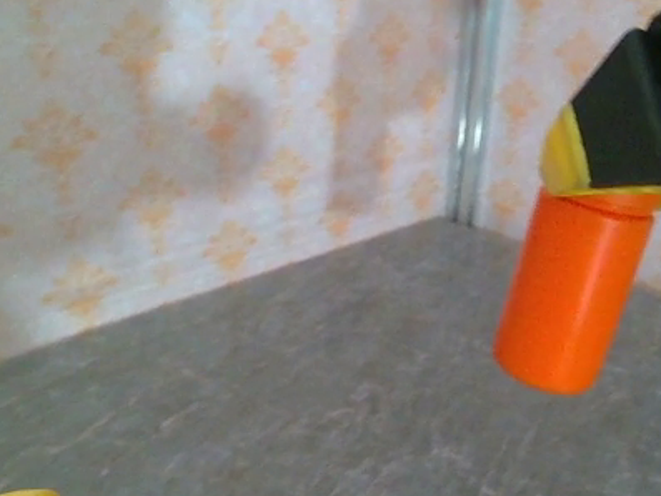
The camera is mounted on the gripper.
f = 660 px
**I need to know which is nearer the camera, the surface at (563,473) or the surface at (575,330).**
the surface at (575,330)

**hey which is further back, the surface at (556,82) or the surface at (625,401)**
the surface at (556,82)

**Relative to the camera, is the surface at (565,122) farther off than the surface at (405,140)?**
no

**Not the pixel distance, the real one: how far is the surface at (472,29) from the surface at (575,330) (centimetres)?**
~58.4 centimeters

**Find the distance between the surface at (472,29) and the camera. Report lengths in centimetres.**
~77.5 centimeters

**Tell me how far it is between the surface at (563,473) and the surface at (405,140). Report lengths in centimetres.**
~46.7 centimeters

